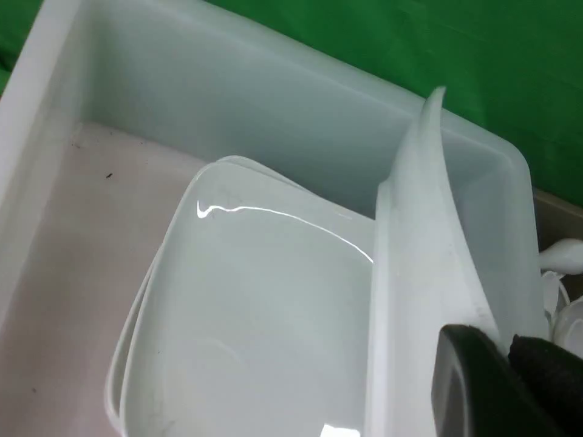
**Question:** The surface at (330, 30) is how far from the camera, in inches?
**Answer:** Roughly 16.4in

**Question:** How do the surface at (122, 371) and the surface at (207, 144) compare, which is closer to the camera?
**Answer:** The surface at (122, 371)

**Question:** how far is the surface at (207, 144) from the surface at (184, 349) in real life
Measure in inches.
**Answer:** Roughly 7.4in

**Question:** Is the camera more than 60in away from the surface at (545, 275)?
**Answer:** No

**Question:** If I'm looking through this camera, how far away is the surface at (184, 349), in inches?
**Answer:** Roughly 15.1in

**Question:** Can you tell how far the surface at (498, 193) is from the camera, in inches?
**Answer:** Roughly 18.7in

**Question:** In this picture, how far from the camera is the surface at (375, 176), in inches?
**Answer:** Roughly 19.9in

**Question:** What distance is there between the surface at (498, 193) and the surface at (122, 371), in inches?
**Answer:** Roughly 13.1in

